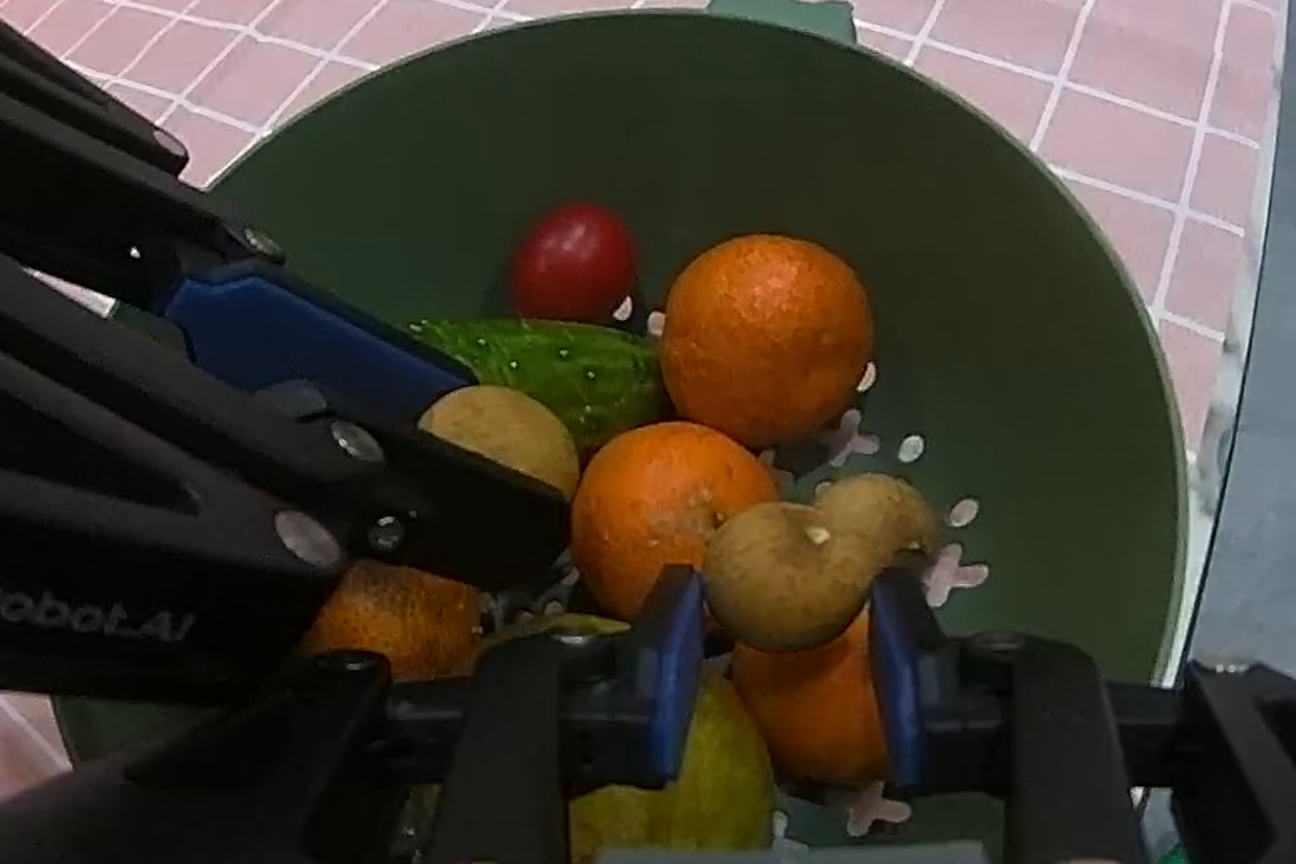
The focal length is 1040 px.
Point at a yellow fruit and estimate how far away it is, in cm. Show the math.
Location: (508, 428)
Edges: (442, 397), (577, 461)
Size in pixels = √((577 − 442)² + (461 − 397)²) = 149 px
Physical size ≈ 2.4 cm
Distance = focal length × physical size / size in pixels = 1040 × 2.4 / 149 = 16.8 cm
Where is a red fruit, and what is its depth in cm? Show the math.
Location: (569, 266)
Edges: (512, 257), (636, 265)
Size in pixels = √((636 − 512)² + (265 − 257)²) = 124 px
Physical size ≈ 2.9 cm
Distance = focal length × physical size / size in pixels = 1040 × 2.9 / 124 = 24.3 cm
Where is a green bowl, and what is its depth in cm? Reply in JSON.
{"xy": [1015, 346], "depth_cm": 20.1}
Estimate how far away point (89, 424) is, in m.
0.073
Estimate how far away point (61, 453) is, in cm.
7.0
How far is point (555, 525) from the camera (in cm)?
14.6
